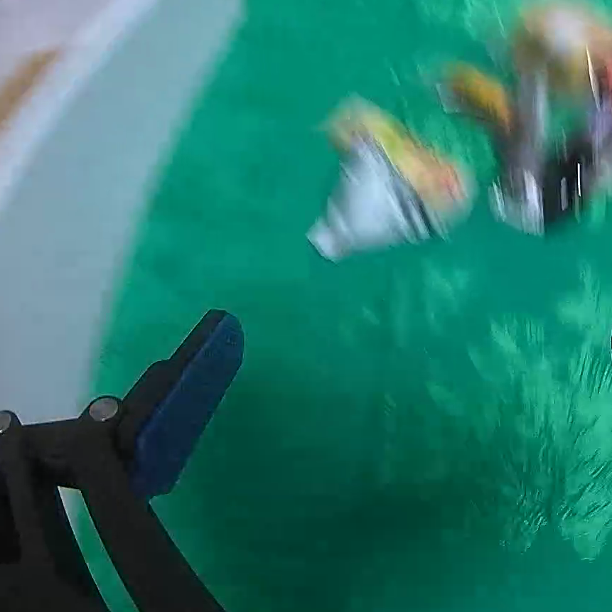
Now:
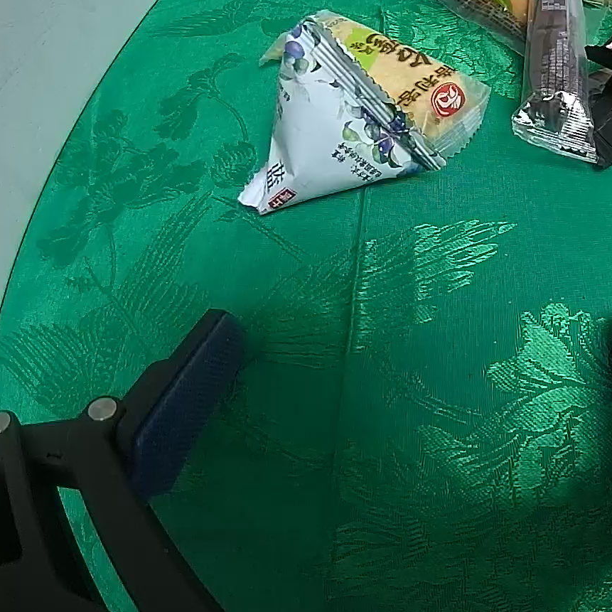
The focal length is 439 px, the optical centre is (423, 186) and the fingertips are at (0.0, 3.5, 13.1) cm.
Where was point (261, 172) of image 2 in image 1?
[325, 226]
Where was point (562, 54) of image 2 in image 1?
[527, 148]
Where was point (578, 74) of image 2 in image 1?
[536, 167]
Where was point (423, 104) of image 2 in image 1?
[434, 190]
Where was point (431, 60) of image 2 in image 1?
[440, 157]
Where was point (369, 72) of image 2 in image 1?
[400, 167]
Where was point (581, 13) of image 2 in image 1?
[546, 114]
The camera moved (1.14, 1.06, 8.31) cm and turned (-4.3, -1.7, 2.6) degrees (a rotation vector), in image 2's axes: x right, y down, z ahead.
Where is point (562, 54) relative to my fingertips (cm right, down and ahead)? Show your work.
Match in image 1: (527, 148)
Lens distortion: too large to triangulate
Estimated depth ≈ 15.0 cm
Right of the camera ≈ 5.1 cm
Down from the camera ≈ -4.9 cm
From the fingertips = (right, down, depth) - fingertips = (5.1, -4.9, 15.0) - (0.0, 3.5, 13.1) = (5.1, -8.4, 1.9) cm
Between the fingers? no
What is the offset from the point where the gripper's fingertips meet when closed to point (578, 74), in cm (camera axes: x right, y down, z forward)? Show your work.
Match in image 1: (536, 167)
Lens distortion: too large to triangulate
Estimated depth ≈ 14.7 cm
Right of the camera ≈ 5.6 cm
Down from the camera ≈ -4.0 cm
From the fingertips = (right, down, depth) - fingertips = (5.6, -4.0, 14.7) - (0.0, 3.5, 13.1) = (5.6, -7.5, 1.6) cm
Between the fingers? no
